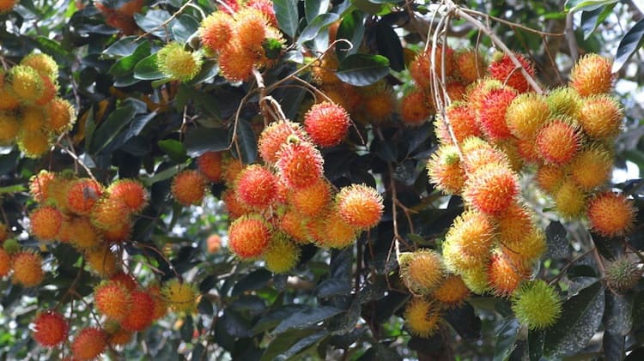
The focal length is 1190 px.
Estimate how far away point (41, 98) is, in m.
1.426
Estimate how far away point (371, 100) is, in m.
1.402
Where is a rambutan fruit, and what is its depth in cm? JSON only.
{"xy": [491, 188], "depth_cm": 104.9}
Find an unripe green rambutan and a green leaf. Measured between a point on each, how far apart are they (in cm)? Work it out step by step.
Unripe green rambutan: at (537, 304), depth ≈ 110.4 cm
Green leaf: at (575, 322), depth ≈ 115.0 cm
Gap in the image plane ≈ 5.1 cm
Depth gap = 115.0 − 110.4 = 4.6 cm
Straight-line distance = √(gap in the image plane² + depth gap²) = √(5.1² + 4.6²) = 6.9 cm
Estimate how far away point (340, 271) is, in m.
1.407
